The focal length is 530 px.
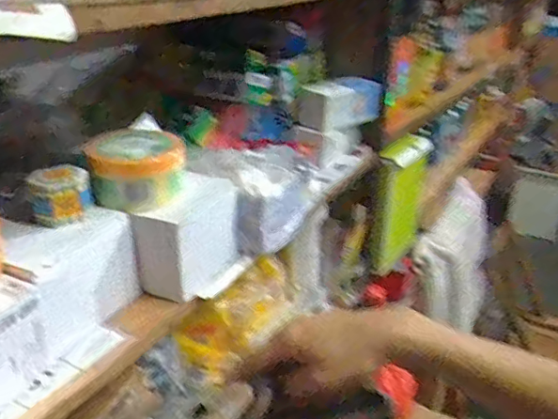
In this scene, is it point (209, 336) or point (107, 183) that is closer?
point (107, 183)

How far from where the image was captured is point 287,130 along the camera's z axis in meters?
0.881

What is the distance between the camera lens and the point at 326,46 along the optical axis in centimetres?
117.5

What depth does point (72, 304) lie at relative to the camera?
1.482ft

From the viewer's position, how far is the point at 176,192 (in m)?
0.543

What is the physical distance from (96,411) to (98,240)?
16.2 centimetres

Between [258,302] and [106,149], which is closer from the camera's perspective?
[106,149]

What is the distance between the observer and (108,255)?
48.6 cm

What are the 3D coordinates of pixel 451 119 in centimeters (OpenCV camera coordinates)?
(75.9, -39.5, 233.0)

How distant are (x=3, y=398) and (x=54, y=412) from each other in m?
0.040

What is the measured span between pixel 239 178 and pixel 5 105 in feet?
1.006

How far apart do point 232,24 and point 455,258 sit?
3.834ft

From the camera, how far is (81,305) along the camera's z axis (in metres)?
0.461

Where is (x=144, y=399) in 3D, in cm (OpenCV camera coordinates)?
(-13.1, 18.4, 51.3)

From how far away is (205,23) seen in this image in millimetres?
841

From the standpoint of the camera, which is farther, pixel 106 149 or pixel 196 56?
pixel 196 56

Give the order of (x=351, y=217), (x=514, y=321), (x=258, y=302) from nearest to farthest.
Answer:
(x=258, y=302)
(x=351, y=217)
(x=514, y=321)

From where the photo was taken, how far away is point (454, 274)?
1.813 meters

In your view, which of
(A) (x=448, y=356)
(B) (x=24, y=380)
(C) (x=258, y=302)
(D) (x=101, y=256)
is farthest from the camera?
(C) (x=258, y=302)

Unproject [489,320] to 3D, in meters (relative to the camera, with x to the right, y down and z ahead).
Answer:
(0.880, 0.465, 2.210)

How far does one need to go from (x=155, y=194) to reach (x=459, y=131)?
238.4 cm

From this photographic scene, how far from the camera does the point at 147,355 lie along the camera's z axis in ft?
1.899

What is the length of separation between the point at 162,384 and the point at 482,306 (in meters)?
1.802
